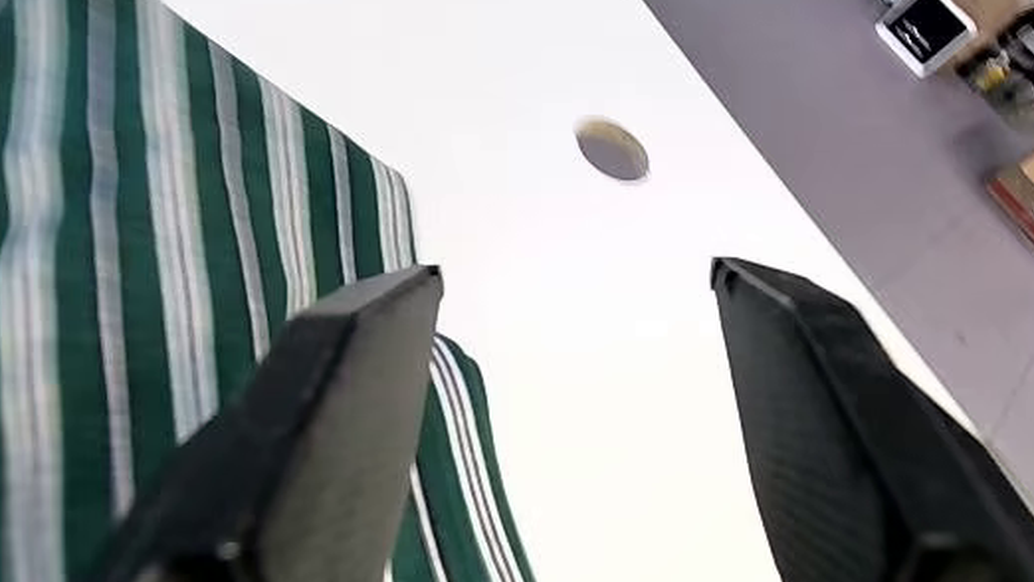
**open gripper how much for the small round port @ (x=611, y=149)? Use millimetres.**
51 millimetres.

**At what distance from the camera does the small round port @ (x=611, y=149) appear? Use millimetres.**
356 millimetres.

